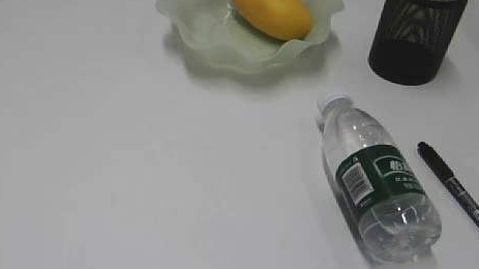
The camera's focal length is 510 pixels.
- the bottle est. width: 2.8 inches.
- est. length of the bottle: 6.4 inches.
